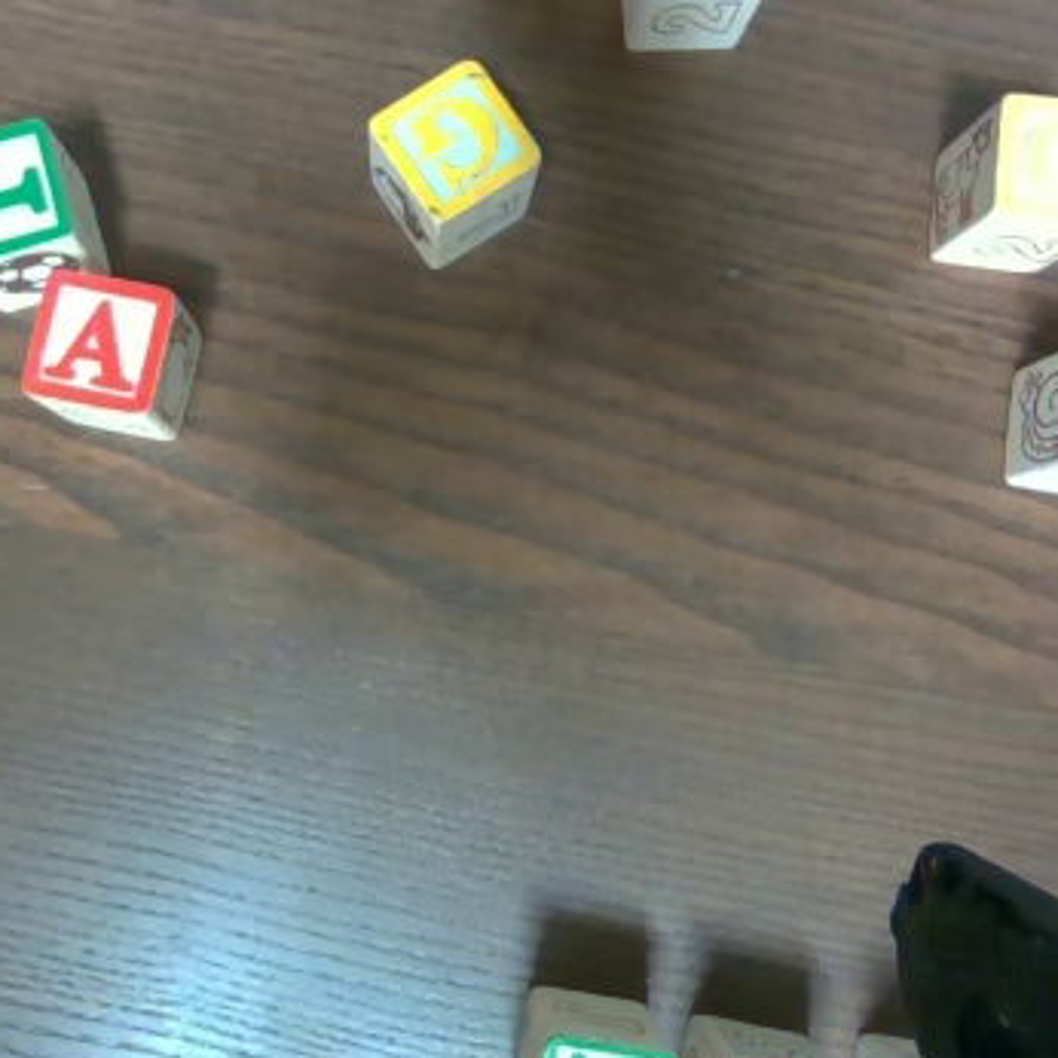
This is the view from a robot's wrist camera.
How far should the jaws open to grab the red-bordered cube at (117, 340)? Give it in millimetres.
36
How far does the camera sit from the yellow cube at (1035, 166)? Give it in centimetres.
22.7
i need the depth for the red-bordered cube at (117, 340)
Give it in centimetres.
22.3
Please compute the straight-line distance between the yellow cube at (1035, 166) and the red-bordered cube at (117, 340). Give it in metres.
0.214
